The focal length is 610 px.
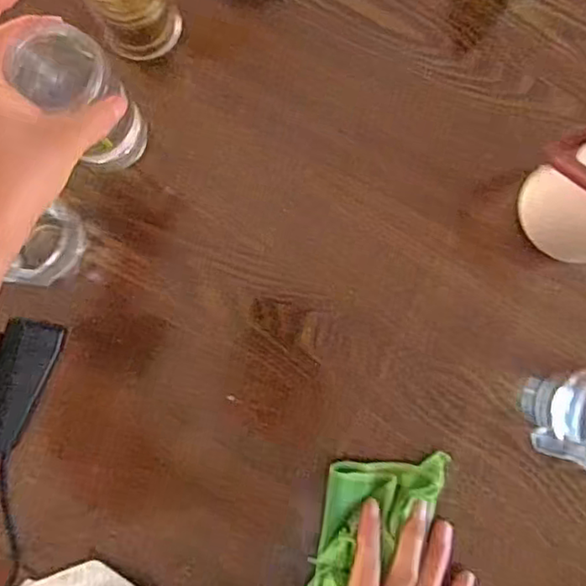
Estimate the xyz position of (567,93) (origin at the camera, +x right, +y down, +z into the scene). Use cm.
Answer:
(25.2, -18.7, 55.4)

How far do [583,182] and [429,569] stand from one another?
1.067 feet

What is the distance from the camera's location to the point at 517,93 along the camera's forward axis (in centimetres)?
57.3

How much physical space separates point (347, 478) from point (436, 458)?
0.077 metres

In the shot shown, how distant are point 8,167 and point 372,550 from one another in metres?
0.396

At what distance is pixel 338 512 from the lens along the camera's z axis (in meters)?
0.529

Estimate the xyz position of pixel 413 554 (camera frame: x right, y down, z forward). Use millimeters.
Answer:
(93, 199, 524)

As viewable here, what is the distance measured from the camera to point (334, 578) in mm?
525

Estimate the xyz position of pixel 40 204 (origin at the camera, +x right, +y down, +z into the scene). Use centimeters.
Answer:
(-14.6, -5.3, 34.5)

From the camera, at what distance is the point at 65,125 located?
1.143 ft

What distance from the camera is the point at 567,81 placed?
1.809ft

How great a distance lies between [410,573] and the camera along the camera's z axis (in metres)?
0.521

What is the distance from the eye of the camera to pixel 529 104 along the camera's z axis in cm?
57.1

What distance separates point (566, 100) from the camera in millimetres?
556

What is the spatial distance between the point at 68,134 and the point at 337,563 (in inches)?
15.30

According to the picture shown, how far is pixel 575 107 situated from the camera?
21.78 inches
